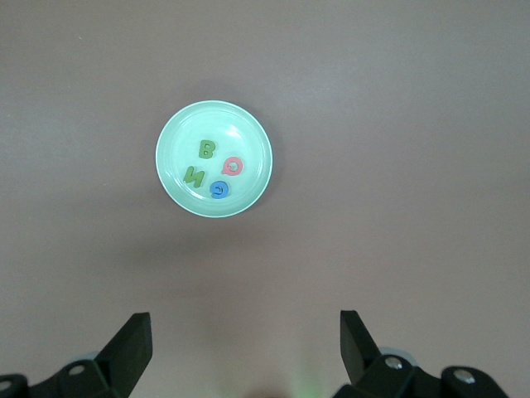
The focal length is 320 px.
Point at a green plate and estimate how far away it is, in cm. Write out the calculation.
Pixel: (178, 177)
Edge pixels: (172, 117), (255, 200)
Apparent size = √((255 − 172)² + (200 − 117)²) = 117 px
Real size ≈ 19.8 cm
Distance = focal length × real size / apparent size = 320 × 19.8 / 117 = 54.2 cm
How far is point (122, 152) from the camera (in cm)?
56.3
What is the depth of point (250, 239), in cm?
59.9
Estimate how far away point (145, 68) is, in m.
0.534
